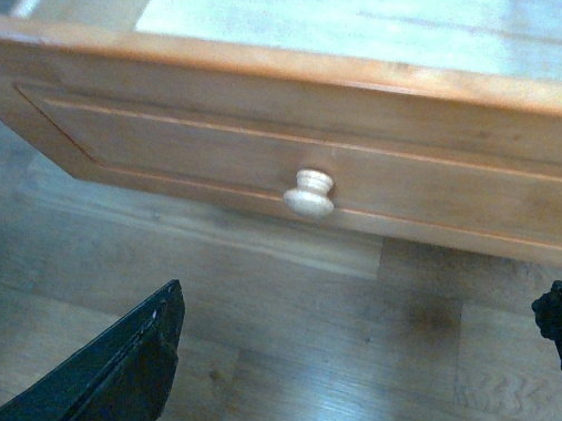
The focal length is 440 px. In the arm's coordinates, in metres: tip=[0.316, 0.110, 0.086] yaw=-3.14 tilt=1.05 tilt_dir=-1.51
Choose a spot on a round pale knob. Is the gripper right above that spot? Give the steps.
Round pale knob: at (309, 199)
Where the gripper would land: (361, 415)
Gap right in the picture ~ -0.022 m
Gap up in the picture ~ 0.073 m
Picture right, in the arm's axes = (cos(yaw), sin(yaw)) = (cos(-3.14), sin(-3.14)) = (-1.000, -0.002)
Picture up, in the arm's axes = (-sin(yaw), cos(yaw)) = (0.002, -1.000)
Move = gap right * picture right + gap up * picture up = -0.022 * (-1.000, -0.002) + 0.073 * (0.002, -1.000) = (0.022, -0.073) m
Goal = tip + move = (0.316, 0.110) + (0.022, -0.073) = (0.338, 0.037) m
Distance to move = sqrt(0.022**2 + (-0.073)**2) = 0.076 m
Lined up (within 0.02 m)? 0.076 >= 0.02, so no
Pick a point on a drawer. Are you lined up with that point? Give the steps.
Drawer: at (521, 205)
Where the gripper would land: (361, 415)
Gap right in the picture ~ 0.076 m
Gap up in the picture ~ 0.067 m
Picture right, in the arm's axes = (cos(yaw), sin(yaw)) = (cos(-3.14), sin(-3.14)) = (-1.000, -0.002)
Picture up, in the arm's axes = (-sin(yaw), cos(yaw)) = (0.002, -1.000)
Move = gap right * picture right + gap up * picture up = 0.076 * (-1.000, -0.002) + 0.067 * (0.002, -1.000) = (-0.076, -0.067) m
Goal = tip + move = (0.316, 0.110) + (-0.076, -0.067) = (0.240, 0.043) m
Distance to move = sqrt((-0.076)**2 + (-0.067)**2) = 0.101 m
Lined up (within 0.02 m)? 0.101 >= 0.02, so no
